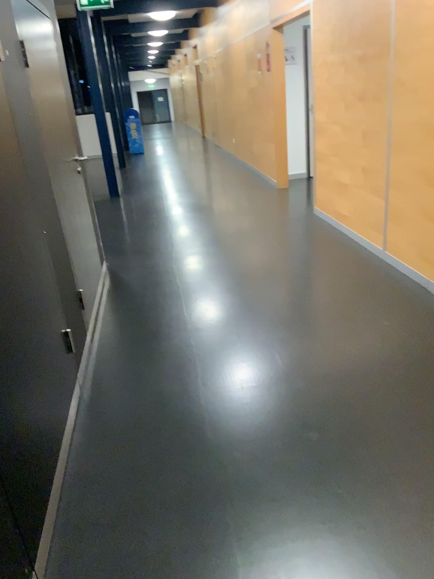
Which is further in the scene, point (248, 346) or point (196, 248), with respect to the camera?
point (196, 248)

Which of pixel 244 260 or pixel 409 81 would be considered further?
pixel 244 260

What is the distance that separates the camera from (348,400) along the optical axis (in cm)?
223

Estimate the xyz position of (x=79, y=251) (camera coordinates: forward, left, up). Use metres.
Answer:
(3.18, 0.91, 0.21)

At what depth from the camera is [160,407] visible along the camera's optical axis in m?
2.33

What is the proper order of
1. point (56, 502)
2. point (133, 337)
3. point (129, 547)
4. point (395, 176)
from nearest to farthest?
point (129, 547) < point (56, 502) < point (133, 337) < point (395, 176)

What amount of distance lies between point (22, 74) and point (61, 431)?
62.5 inches

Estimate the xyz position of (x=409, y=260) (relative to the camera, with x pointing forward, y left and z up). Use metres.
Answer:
(3.41, -1.38, 0.16)

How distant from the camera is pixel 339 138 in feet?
14.3

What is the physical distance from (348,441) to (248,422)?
435 millimetres

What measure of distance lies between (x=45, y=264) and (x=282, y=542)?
4.83 feet

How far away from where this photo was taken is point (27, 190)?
6.57ft

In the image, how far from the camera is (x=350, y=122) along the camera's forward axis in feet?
13.4

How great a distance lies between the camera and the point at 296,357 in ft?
8.62

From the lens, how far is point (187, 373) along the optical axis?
2582 millimetres

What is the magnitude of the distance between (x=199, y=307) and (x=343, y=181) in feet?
6.54

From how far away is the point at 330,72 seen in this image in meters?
4.39

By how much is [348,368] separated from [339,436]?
53 cm

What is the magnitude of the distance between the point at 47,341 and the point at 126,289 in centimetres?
179

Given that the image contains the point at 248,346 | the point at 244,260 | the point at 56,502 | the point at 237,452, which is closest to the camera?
the point at 56,502

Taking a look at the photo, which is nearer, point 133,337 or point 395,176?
point 133,337

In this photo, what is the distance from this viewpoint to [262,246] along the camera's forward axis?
439 cm

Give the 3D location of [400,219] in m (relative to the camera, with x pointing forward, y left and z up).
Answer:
(3.45, -1.33, 0.46)
